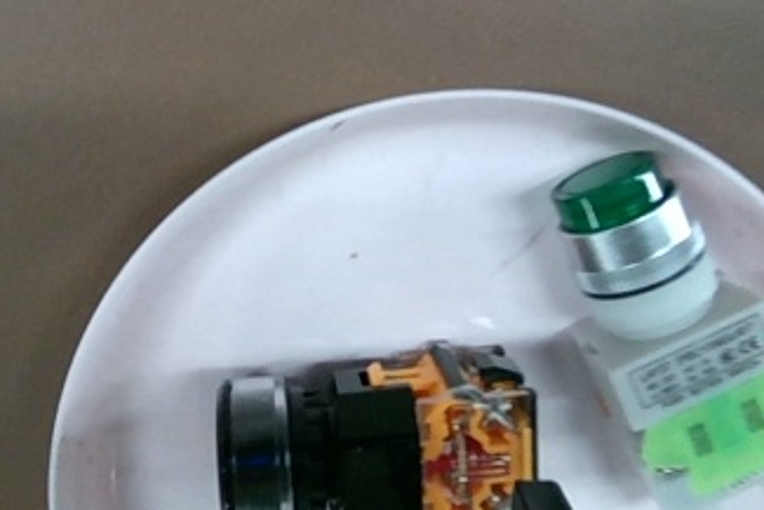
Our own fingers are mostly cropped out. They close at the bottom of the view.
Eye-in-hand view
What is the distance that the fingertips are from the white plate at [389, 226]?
The fingertips are 2.8 inches from the white plate.
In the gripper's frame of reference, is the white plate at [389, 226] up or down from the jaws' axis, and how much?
It's 1.7 inches up.
